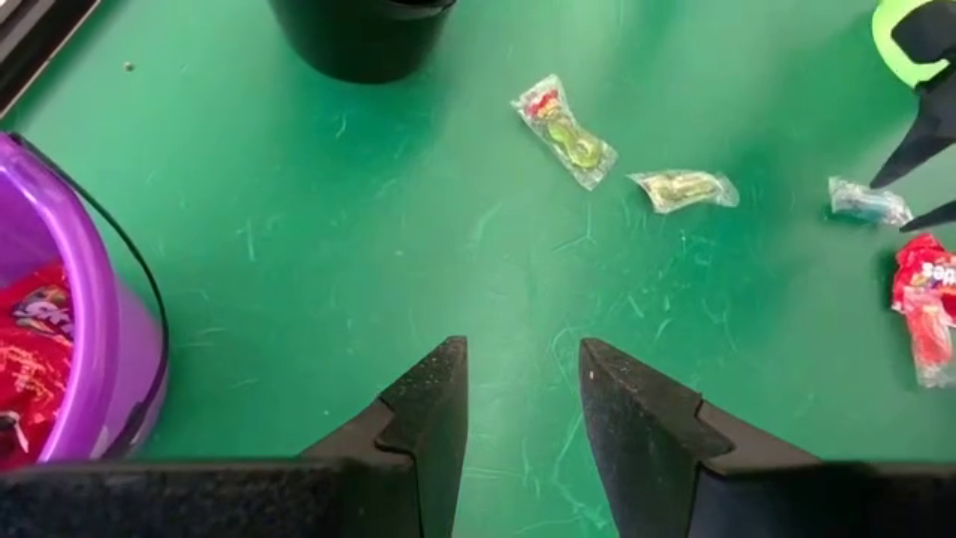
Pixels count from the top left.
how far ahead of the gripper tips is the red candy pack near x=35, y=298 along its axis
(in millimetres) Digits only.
108
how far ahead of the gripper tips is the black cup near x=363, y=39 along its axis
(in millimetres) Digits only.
203
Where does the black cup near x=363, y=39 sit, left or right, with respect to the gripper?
left
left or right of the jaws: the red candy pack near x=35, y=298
left
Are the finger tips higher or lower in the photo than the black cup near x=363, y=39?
lower
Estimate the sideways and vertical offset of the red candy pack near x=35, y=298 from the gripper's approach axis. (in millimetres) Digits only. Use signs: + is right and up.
-218, -31
